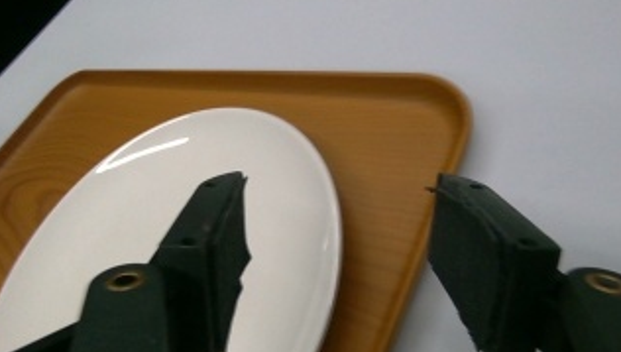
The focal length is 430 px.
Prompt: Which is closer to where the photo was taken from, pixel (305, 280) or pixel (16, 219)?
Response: The closer one is pixel (305, 280).

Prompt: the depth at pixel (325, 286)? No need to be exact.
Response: I'd estimate 6 inches.

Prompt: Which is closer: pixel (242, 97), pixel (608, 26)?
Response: Looks like pixel (608, 26).

